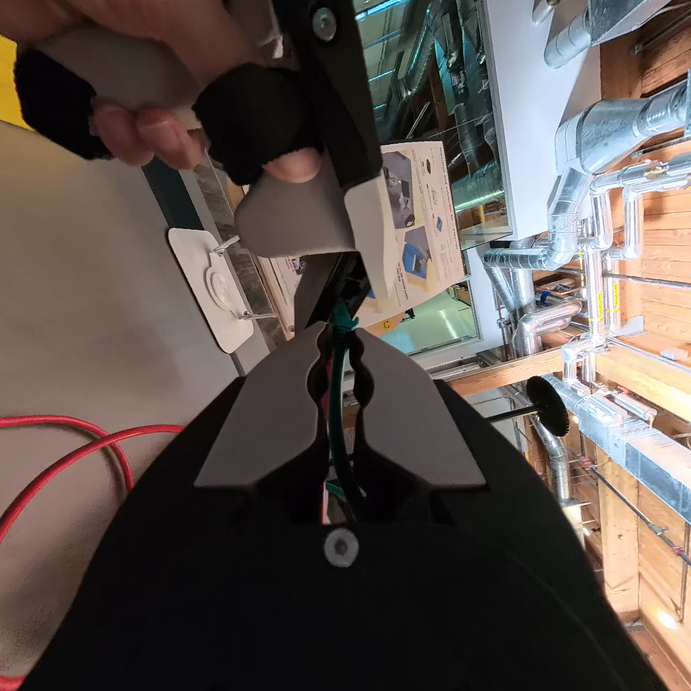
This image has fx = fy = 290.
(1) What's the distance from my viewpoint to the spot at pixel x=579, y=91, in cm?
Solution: 225.1 cm
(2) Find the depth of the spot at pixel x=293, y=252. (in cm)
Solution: 11.5 cm
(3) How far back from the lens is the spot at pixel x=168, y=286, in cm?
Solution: 42.7 cm
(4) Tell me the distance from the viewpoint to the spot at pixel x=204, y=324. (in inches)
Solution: 19.2 in
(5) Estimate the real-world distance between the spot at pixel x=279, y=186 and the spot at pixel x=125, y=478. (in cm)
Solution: 31.7 cm
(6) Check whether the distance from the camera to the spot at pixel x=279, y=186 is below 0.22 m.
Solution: yes
